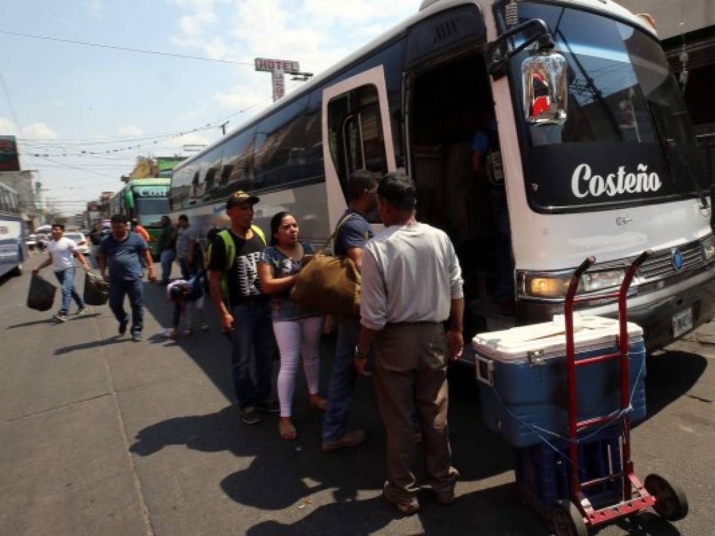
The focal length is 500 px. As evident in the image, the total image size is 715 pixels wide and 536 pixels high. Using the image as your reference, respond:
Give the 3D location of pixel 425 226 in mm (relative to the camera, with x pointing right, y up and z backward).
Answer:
(368, 225, -2692)

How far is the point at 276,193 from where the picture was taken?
719cm

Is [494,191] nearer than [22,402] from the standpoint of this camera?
Yes

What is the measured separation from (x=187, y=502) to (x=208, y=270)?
1732 millimetres

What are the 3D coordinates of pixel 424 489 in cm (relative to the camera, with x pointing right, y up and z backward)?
(40, -133, -297)

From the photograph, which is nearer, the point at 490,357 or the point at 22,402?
the point at 490,357

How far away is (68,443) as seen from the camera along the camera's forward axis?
408 cm

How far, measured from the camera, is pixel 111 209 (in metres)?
32.7

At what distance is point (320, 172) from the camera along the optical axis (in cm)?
588

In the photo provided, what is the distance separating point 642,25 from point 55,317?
10191 millimetres

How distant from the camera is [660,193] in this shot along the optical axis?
3.79 m

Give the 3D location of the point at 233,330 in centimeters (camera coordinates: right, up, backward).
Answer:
(-102, -51, -407)

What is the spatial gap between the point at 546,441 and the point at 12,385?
6025 mm

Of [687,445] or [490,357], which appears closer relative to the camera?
[490,357]

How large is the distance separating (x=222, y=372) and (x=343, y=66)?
3670mm

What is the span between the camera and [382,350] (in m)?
2.72

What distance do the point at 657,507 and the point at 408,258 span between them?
5.76 feet

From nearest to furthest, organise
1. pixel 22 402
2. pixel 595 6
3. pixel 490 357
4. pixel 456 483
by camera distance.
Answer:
pixel 490 357
pixel 456 483
pixel 595 6
pixel 22 402

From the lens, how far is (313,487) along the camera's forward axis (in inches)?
123

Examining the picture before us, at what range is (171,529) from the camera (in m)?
2.83

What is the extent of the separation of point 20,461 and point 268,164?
16.3 ft

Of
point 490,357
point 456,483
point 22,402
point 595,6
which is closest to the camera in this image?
point 490,357

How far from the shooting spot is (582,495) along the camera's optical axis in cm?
239
